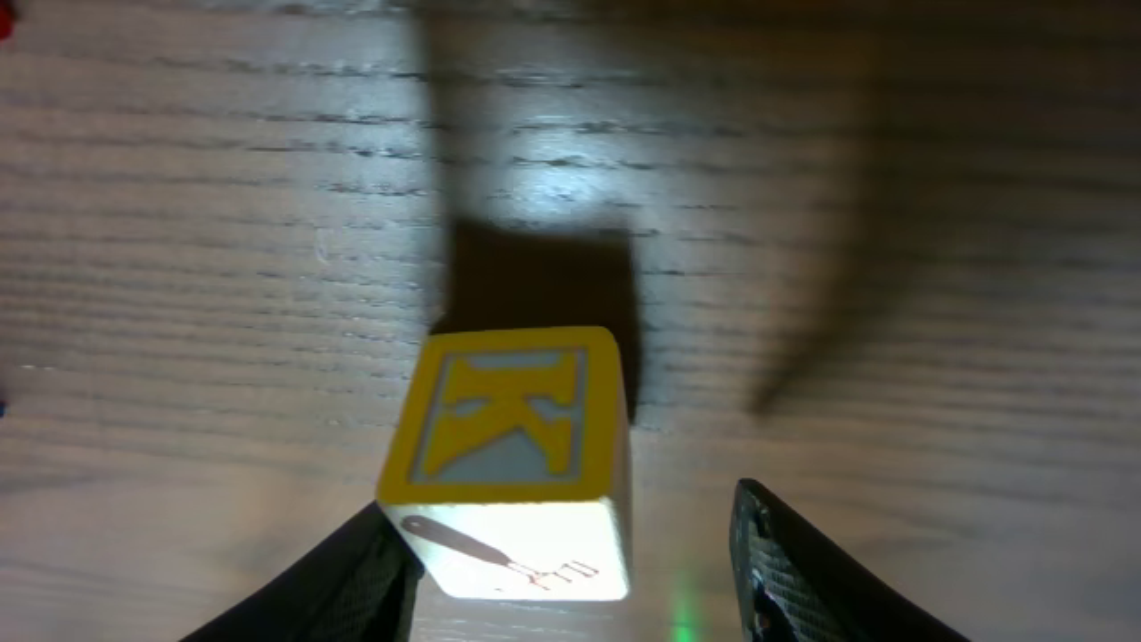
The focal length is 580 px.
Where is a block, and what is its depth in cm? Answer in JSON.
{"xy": [505, 478], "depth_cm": 7.0}
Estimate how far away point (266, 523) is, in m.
0.143
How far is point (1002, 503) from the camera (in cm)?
11.5
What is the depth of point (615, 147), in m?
0.068
